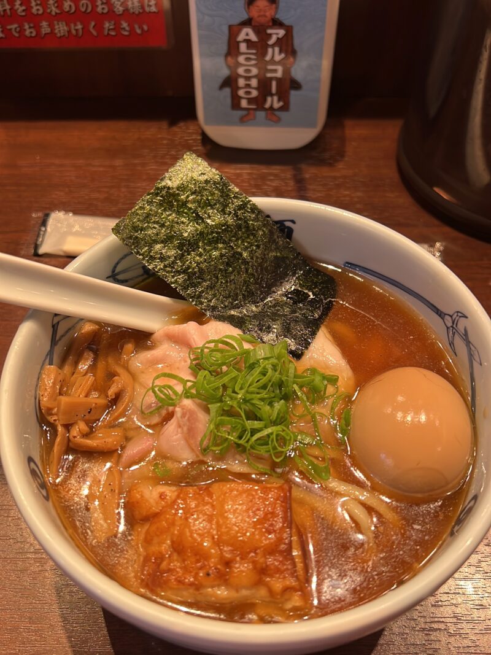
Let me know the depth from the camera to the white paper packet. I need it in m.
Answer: 0.401
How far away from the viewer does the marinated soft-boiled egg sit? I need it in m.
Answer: 0.297
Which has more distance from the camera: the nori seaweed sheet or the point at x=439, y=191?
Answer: point at x=439, y=191
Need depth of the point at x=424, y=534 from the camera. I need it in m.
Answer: 0.291
